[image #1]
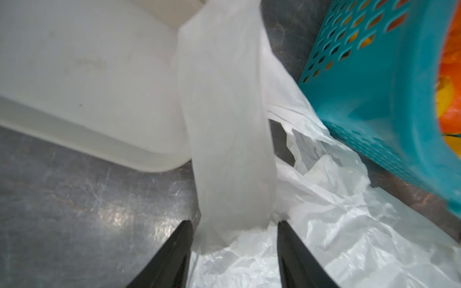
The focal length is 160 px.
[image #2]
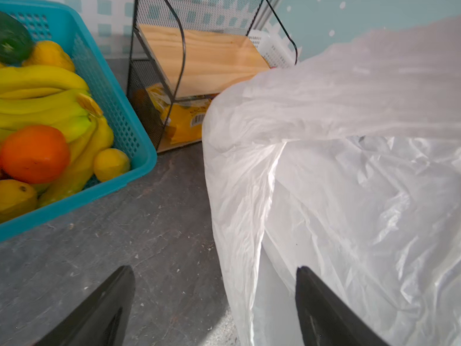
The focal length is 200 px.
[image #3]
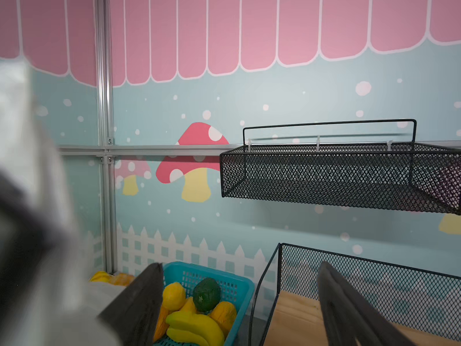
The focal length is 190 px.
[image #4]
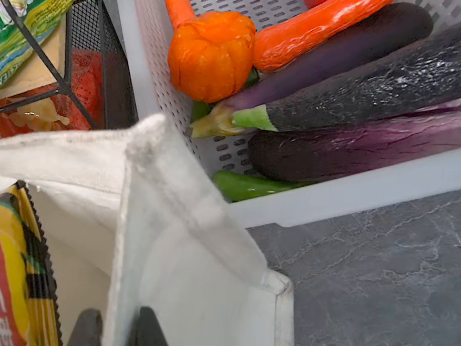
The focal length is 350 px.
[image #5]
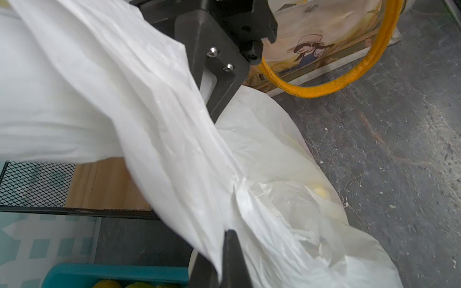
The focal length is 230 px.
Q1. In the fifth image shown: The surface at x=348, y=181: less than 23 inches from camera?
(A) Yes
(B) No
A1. A

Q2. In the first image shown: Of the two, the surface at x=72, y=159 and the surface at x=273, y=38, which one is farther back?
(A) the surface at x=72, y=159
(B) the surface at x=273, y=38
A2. B

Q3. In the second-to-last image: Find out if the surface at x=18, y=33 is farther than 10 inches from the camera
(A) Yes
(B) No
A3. B

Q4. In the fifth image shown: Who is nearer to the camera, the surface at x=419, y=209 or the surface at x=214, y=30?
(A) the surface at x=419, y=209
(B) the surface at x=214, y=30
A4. B

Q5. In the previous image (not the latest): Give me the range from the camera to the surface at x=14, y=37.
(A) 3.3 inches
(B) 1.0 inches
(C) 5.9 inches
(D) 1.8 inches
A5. C

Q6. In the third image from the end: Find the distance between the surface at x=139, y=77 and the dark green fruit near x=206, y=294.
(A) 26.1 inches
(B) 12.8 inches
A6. A

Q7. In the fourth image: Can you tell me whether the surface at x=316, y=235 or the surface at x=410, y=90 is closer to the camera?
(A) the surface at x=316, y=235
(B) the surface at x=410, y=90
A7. B

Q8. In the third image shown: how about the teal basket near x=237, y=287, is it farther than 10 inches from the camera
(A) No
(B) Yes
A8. B

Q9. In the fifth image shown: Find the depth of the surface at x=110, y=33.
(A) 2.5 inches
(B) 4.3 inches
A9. A

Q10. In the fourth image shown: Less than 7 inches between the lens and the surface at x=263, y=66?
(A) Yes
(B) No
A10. B

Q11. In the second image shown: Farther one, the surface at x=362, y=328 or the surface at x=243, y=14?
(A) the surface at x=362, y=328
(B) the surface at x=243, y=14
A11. B

